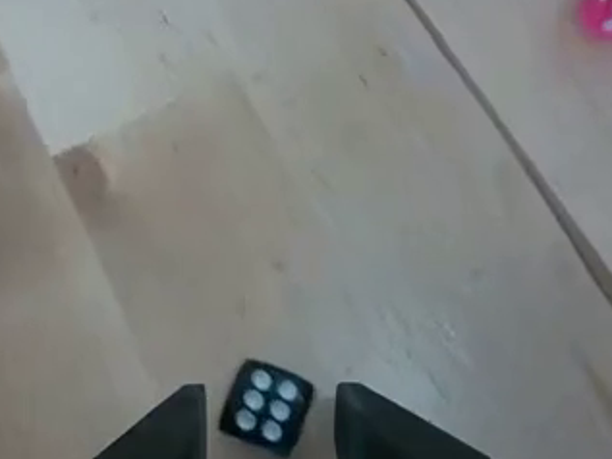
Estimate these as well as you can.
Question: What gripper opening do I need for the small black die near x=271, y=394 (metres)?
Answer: 0.014 metres

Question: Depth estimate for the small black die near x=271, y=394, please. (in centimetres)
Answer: 10.6 centimetres

